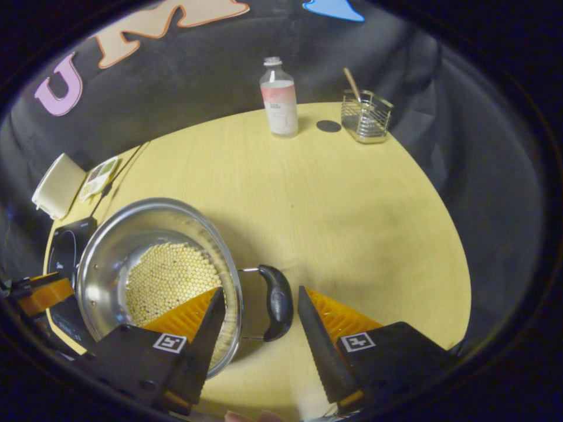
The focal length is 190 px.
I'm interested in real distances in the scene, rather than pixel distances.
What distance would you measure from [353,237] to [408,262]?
0.096m

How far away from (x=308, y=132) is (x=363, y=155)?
13.6 centimetres

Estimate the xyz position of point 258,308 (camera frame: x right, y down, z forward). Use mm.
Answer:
(-25, 135, 200)

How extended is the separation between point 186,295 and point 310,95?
0.601 metres

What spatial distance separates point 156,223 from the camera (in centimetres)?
22.5

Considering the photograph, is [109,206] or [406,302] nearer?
[406,302]

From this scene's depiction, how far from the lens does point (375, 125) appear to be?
309mm

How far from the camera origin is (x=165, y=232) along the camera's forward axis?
241 millimetres

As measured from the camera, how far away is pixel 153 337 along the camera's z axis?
53mm

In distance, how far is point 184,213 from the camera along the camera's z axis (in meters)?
0.194

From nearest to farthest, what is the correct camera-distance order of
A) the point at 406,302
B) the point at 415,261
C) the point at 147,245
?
the point at 406,302 < the point at 415,261 < the point at 147,245

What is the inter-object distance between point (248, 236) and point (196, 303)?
154mm

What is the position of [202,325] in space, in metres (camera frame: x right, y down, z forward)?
(-0.044, 0.076, 0.083)

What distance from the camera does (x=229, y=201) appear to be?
0.296 metres

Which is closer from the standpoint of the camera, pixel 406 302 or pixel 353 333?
pixel 353 333

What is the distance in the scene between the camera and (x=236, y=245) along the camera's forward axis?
0.825 feet

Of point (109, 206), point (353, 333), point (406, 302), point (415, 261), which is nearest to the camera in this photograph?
point (353, 333)

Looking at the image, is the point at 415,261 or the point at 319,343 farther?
the point at 415,261

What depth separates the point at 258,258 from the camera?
9.40 inches

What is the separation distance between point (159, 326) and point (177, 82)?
0.540m

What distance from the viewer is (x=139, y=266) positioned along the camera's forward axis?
9.26 inches

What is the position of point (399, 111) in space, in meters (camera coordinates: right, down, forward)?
(0.399, -0.370, 0.447)

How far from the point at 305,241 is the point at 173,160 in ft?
1.215
